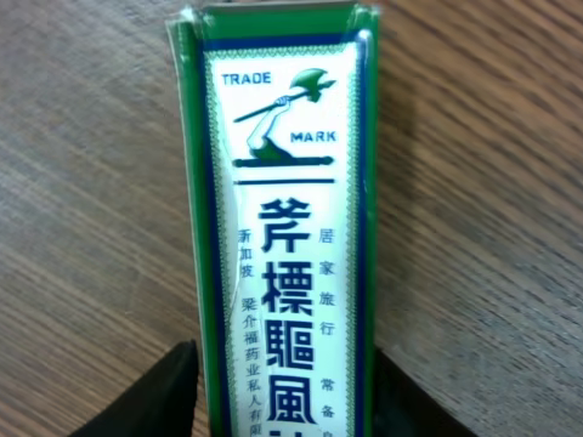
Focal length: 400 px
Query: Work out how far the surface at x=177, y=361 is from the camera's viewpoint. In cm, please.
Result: 8.0 cm
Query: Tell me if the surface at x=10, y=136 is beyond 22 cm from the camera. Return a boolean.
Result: false
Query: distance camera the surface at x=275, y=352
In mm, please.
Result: 75 mm
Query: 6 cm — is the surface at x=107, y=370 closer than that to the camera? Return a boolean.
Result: false
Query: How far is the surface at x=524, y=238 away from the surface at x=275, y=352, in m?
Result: 0.060 m
